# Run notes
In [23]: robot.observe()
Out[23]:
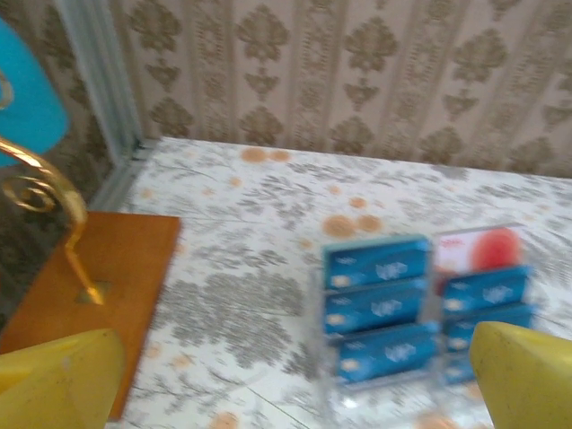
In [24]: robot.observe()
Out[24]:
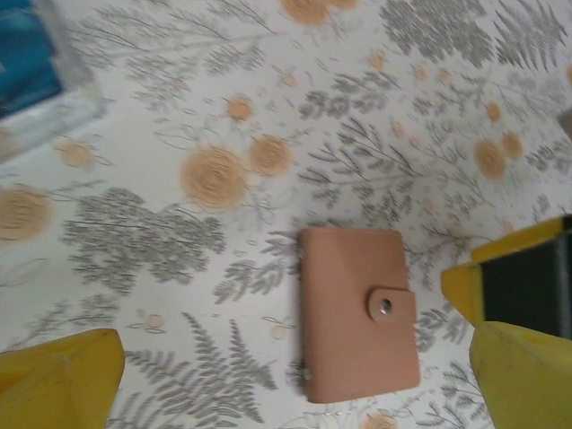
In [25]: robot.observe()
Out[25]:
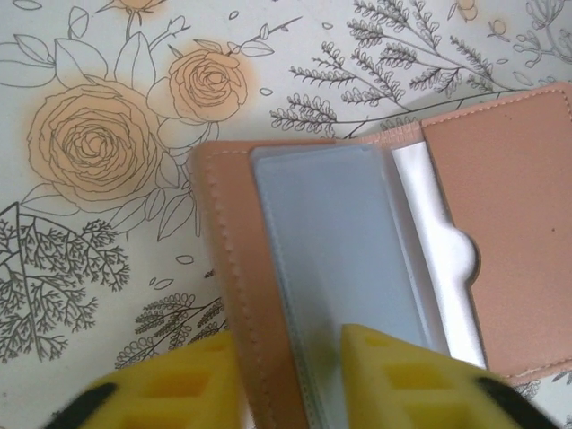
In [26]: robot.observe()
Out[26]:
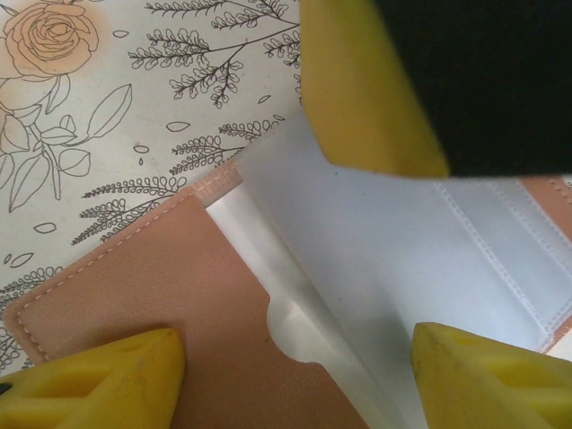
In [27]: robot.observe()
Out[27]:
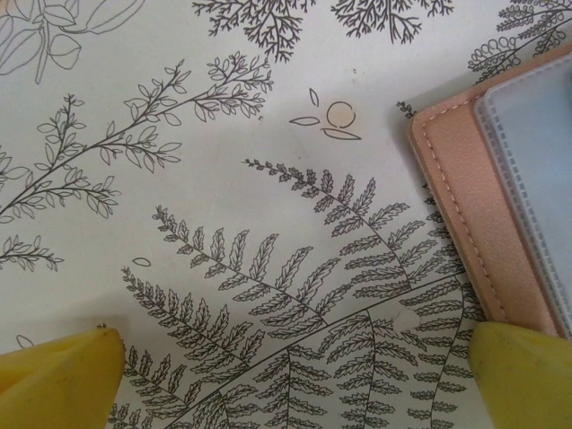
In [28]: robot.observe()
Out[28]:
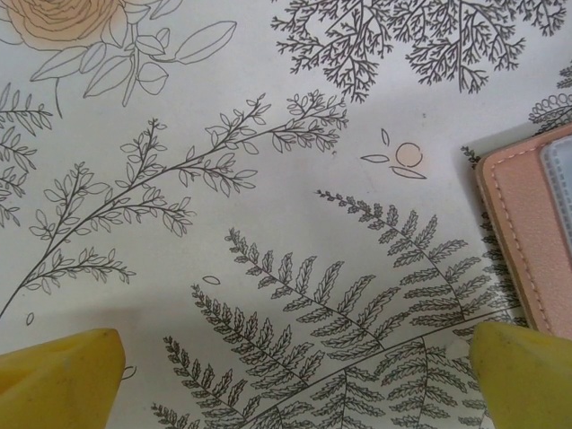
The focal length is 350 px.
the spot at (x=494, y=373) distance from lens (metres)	0.08
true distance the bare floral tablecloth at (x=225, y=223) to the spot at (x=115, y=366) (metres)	0.05
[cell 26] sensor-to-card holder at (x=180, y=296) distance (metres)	0.10
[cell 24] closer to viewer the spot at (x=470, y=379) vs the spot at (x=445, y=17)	spot at (x=470, y=379)
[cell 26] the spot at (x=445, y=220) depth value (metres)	0.12
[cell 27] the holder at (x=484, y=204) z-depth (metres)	0.09
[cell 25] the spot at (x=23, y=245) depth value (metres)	0.11
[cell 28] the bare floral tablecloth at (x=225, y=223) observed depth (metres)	0.10
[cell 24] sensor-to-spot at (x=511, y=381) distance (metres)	0.08
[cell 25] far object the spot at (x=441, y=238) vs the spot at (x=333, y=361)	spot at (x=441, y=238)
